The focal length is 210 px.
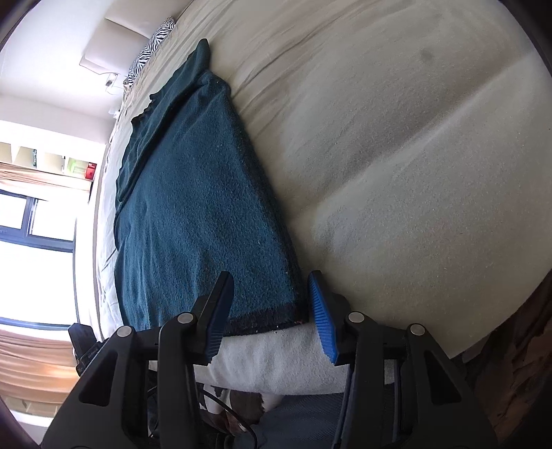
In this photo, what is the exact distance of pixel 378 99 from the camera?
0.360ft

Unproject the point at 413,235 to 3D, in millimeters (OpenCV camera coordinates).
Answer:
(73, 8, 91)

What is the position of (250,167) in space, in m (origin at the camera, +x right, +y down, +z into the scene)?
(-0.016, -0.042, 0.168)

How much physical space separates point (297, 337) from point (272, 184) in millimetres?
110

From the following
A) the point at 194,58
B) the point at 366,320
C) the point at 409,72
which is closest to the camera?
the point at 366,320

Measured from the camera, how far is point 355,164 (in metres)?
0.120

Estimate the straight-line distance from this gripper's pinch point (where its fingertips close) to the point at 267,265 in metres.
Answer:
0.019

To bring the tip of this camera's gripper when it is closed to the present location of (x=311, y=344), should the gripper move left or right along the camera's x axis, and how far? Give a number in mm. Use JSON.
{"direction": "right", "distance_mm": 25}

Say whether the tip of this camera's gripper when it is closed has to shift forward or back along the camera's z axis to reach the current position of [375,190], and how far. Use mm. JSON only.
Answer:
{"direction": "back", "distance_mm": 21}

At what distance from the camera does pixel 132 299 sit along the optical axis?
0.329 meters

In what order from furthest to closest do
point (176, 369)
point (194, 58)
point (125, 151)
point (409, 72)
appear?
point (125, 151)
point (194, 58)
point (409, 72)
point (176, 369)

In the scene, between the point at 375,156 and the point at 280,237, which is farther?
the point at 280,237

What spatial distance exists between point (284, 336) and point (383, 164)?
5.00 inches

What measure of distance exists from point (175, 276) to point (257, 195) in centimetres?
14.8

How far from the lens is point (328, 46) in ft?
0.451

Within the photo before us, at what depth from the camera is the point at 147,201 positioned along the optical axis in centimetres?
31.5

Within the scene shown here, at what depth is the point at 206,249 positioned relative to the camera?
0.189 meters

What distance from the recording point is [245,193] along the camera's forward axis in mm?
166

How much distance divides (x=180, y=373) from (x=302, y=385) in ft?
0.357

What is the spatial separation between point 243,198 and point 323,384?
150 mm

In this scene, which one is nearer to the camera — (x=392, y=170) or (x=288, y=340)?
(x=392, y=170)

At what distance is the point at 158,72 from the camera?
568mm

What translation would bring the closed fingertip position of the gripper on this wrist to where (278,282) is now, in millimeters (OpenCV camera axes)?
(4, 5, 10)

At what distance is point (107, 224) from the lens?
55.2 cm

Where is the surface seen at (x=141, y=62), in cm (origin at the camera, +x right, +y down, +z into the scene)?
(-95.5, -116.0, 102.3)

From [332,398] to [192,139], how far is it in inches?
11.37

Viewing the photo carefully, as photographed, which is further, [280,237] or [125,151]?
[125,151]
